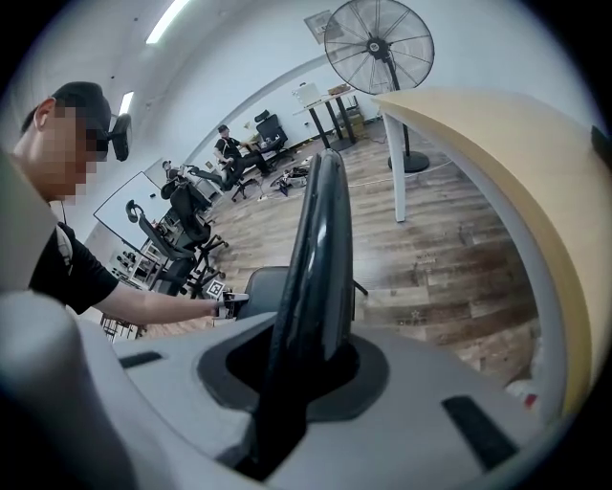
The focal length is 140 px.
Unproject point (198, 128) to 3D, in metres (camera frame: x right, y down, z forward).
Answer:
(-2.469, -2.923, 2.612)

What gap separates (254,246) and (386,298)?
1305 millimetres

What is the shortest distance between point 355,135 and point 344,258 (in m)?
2.90

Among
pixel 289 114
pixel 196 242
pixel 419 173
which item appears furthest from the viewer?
pixel 289 114

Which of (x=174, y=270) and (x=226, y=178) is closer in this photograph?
(x=174, y=270)

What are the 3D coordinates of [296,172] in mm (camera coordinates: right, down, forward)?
(3, -961, 1805)

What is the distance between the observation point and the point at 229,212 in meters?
2.63

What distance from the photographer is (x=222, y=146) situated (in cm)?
211.4

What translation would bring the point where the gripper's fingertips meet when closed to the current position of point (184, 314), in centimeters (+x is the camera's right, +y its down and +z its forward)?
(-41.7, 20.9, 32.4)

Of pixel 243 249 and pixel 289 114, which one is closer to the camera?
pixel 243 249

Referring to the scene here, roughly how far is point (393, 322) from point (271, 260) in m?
1.02

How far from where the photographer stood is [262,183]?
264.6 centimetres

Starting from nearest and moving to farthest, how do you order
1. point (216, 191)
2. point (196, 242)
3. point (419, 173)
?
1. point (419, 173)
2. point (196, 242)
3. point (216, 191)

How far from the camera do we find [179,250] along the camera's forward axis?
1.24 meters

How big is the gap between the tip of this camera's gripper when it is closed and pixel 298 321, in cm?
4.5

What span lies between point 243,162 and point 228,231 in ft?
4.39

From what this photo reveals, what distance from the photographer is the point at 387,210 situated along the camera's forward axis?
38.22 inches

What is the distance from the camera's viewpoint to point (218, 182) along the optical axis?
2.43m

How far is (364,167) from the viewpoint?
139.9 cm

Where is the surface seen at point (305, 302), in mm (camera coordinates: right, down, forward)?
(4, 27, 65)

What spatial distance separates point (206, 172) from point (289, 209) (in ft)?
6.65

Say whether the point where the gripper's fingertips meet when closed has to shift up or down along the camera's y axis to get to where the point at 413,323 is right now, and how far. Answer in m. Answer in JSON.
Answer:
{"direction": "down", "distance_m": 0.337}

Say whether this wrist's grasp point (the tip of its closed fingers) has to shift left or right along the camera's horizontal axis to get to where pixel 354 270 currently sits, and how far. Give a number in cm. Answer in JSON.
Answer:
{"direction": "right", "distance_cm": 36.6}

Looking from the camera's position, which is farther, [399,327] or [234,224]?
[234,224]

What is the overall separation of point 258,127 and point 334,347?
147.58 inches

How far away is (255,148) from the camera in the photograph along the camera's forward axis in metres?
2.67

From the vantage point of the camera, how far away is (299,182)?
5.713 ft
